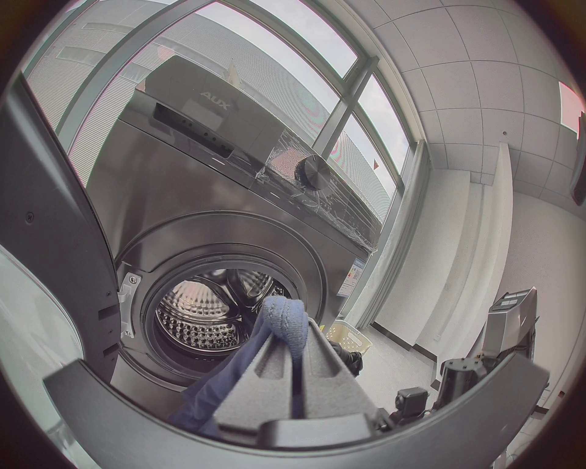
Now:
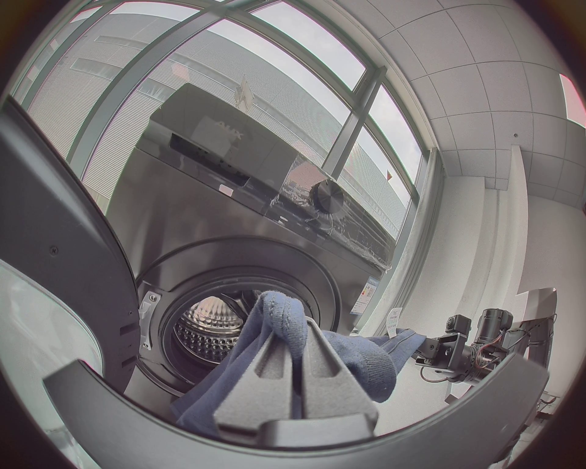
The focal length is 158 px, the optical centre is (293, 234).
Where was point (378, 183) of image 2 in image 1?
[363, 172]
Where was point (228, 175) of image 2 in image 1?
[213, 147]
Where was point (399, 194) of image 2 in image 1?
[385, 185]
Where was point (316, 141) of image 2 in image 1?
[303, 128]
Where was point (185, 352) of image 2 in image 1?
[169, 339]
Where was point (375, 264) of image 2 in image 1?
[361, 246]
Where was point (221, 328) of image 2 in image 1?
[207, 316]
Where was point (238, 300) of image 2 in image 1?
[224, 286]
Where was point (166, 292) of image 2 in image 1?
[147, 273]
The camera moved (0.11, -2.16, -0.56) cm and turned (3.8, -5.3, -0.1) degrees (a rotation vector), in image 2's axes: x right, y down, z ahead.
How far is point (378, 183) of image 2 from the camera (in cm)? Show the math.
Same point in image 1: (363, 172)
Lens distortion: too large to triangulate
Estimated depth ≈ 148.0 cm
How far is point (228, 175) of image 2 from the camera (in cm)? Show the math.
Same point in image 1: (213, 147)
Lens distortion: too large to triangulate
Estimated depth ≈ 19.8 cm
